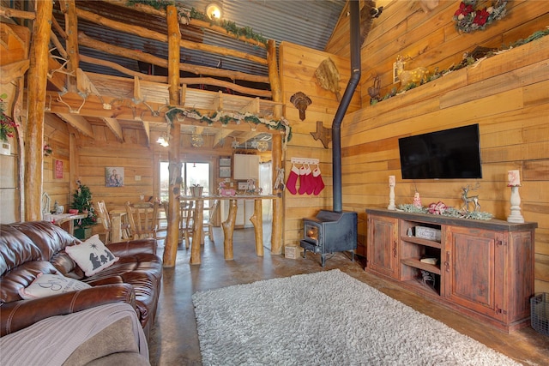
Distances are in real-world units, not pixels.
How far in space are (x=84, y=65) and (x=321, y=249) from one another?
6.08 metres

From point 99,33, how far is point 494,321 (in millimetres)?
6995

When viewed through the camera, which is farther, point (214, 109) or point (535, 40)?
point (214, 109)

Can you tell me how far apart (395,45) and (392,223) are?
316 centimetres

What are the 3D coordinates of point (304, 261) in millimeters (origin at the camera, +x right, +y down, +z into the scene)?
(512, 1326, 4164)

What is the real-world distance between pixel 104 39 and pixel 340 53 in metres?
4.67

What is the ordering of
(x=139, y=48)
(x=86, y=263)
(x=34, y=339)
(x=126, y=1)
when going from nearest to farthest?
(x=34, y=339) → (x=86, y=263) → (x=126, y=1) → (x=139, y=48)

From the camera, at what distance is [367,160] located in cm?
443

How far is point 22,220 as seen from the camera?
2.86 m

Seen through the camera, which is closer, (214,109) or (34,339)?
(34,339)

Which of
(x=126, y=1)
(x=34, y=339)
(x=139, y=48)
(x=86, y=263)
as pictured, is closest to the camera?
(x=34, y=339)

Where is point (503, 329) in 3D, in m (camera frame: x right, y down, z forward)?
(2.00, 1.29, 2.17)

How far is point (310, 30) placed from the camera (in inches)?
211

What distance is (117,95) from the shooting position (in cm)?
396

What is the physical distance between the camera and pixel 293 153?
470 centimetres

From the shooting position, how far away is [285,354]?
184 centimetres

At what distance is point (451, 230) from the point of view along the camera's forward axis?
2.61 metres

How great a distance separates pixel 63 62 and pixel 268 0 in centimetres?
360

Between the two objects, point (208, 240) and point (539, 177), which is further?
point (208, 240)

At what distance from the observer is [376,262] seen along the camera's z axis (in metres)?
3.53

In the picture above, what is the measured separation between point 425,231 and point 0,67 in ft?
16.7

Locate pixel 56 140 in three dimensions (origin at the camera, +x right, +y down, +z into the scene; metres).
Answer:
(-4.21, -0.83, 4.79)

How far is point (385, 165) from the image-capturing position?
13.4ft
